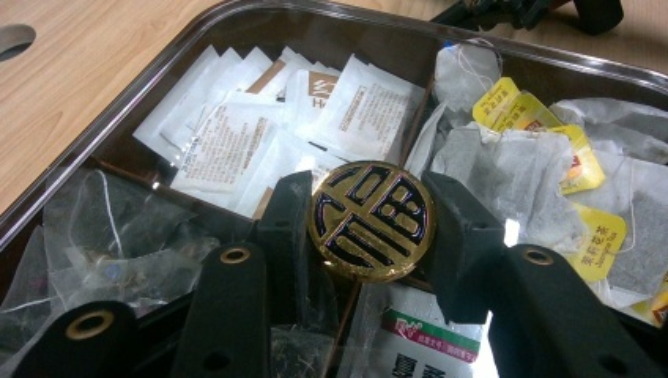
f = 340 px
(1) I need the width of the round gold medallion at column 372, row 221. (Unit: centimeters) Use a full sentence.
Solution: The real width of the round gold medallion at column 372, row 221 is roughly 3.2 cm.
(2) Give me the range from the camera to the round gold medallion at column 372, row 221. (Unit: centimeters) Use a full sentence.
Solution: The round gold medallion at column 372, row 221 has a depth from the camera of 8.9 cm.
